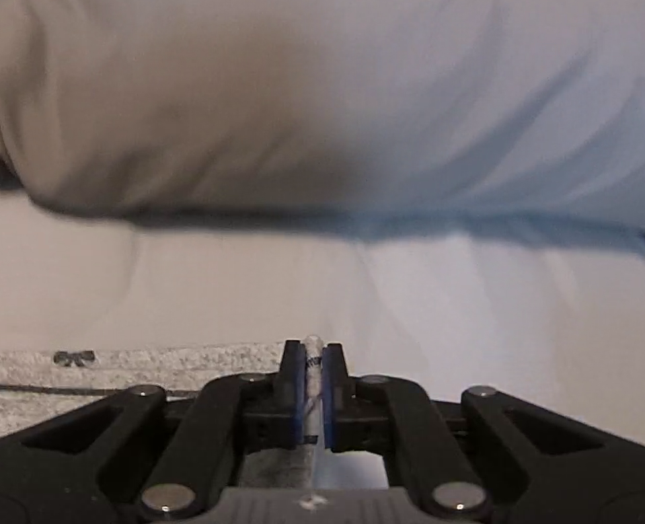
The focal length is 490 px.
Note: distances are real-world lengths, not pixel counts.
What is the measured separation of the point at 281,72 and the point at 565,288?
0.205 meters

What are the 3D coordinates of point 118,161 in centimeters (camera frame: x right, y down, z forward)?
(-9.7, -4.7, 21.7)

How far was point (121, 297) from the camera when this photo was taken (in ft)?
0.694

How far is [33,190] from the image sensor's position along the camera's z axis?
0.720 feet

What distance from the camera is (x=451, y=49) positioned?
0.717 ft

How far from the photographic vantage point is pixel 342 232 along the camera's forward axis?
269mm

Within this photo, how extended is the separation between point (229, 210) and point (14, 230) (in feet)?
0.391

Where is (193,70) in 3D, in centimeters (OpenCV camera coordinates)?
(-6.0, -8.8, 21.2)

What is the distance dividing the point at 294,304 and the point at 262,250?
3.7cm

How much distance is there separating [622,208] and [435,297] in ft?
0.483

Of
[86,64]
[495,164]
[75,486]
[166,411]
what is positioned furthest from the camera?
[495,164]

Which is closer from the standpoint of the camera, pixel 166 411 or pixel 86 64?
pixel 166 411

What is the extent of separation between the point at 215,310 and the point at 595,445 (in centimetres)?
17.7

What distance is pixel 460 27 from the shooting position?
0.717ft

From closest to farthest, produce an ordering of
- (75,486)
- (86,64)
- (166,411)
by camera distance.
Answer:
1. (75,486)
2. (166,411)
3. (86,64)

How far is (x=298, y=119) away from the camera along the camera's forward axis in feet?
0.723

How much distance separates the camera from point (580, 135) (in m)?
0.237

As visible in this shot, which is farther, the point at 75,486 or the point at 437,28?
the point at 437,28

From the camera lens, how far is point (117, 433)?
69 millimetres

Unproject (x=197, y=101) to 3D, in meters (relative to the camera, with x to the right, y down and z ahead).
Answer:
(-0.057, -0.073, 0.213)

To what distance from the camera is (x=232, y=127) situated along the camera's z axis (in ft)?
0.717

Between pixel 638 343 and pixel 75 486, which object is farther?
pixel 638 343

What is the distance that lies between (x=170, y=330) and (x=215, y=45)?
0.433 ft
